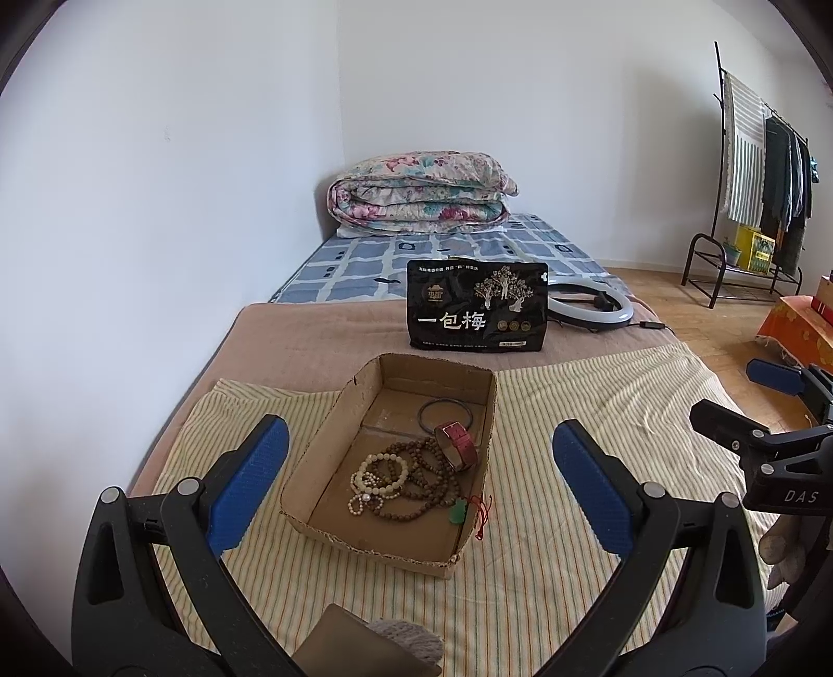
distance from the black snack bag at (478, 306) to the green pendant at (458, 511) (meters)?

Approximately 0.331m

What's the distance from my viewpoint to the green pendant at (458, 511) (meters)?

Approximately 0.286m

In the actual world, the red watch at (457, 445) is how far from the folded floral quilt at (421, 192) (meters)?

Approximately 1.068m

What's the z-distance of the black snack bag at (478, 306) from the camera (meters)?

Approximately 0.525m

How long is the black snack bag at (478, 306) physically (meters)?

Approximately 0.237m

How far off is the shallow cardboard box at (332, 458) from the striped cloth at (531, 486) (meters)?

Approximately 0.227m

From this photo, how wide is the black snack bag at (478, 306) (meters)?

Approximately 0.153m

